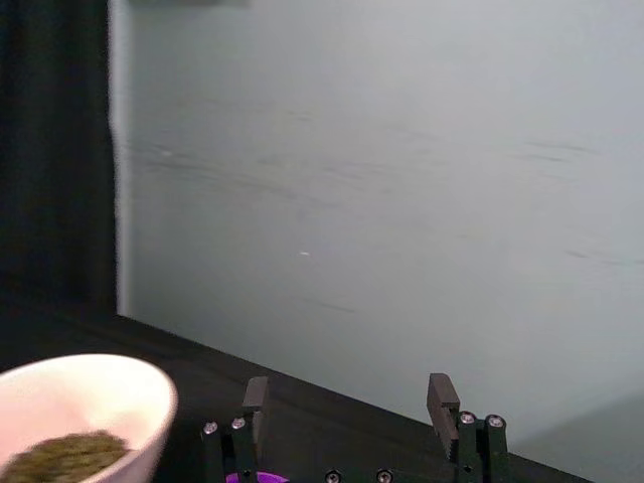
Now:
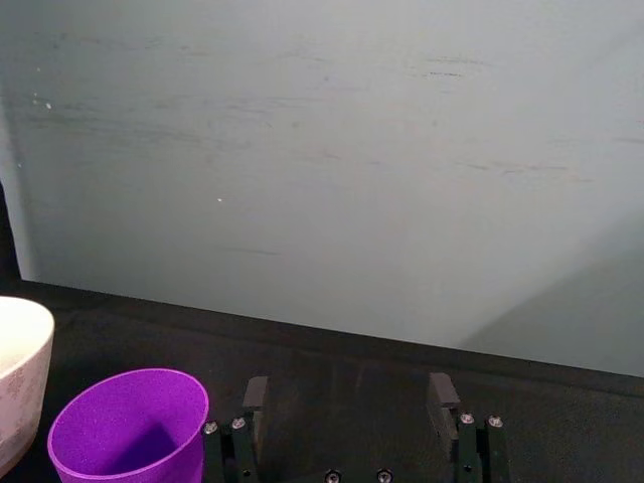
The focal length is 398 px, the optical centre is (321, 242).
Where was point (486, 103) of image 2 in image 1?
[590, 189]
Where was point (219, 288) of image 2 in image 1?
[292, 336]
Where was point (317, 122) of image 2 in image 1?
[408, 191]
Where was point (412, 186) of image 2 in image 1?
[499, 264]
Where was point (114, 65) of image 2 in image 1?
[226, 123]
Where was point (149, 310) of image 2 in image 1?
[236, 367]
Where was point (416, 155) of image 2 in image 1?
[507, 234]
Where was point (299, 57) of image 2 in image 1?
[397, 130]
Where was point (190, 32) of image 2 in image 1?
[298, 100]
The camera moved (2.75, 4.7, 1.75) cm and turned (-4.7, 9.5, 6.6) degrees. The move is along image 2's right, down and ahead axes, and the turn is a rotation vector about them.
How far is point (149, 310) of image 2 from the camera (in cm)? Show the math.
In image 1: (236, 367)
Lens distortion: small
Corrected for the turn = (236, 367) rotated by (4.7, -9.5, -6.6) degrees = (181, 350)
Shift in y = 350 - 310 = 40 px
Pixels from centre = 350 - 242 = 108 px
Depth = (focal length * move down - pixels from centre * move ahead) / shift = (398 * 4.7 - 108 * 1.75) / 40 = (1870.6 - 189) / 40 = 1681.6 / 40 = 42.0 cm
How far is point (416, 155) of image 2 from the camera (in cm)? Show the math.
In image 1: (507, 234)
Lens distortion: small
Corrected for the turn = (507, 234) rotated by (4.7, -9.5, -6.6) degrees = (429, 186)
Shift in y = 186 - 155 = 31 px
Pixels from centre = 186 - 242 = -56 px
Depth = (focal length * move down - pixels from centre * move ahead) / shift = (398 * 4.7 - (-56) * 1.75) / 31 = (1870.6 - (-98)) / 31 = 1968.6 / 31 = 63.5 cm
